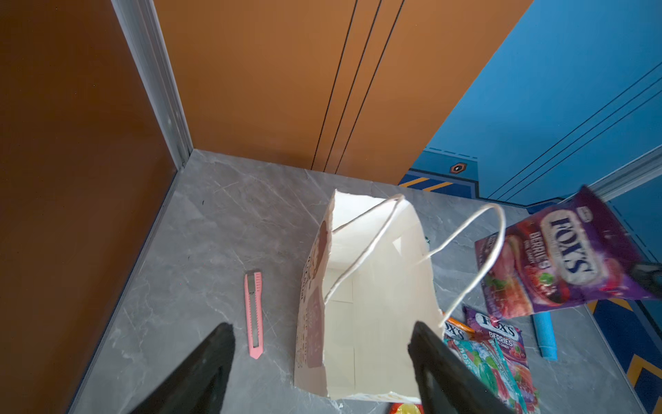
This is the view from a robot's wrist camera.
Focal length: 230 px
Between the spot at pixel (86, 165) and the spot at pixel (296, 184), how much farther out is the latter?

0.309 m

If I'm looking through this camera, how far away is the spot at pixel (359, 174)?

0.694 m

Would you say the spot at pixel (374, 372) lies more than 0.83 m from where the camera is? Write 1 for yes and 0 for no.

0

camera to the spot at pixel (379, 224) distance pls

0.372 m

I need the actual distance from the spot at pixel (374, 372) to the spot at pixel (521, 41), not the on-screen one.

0.596 m

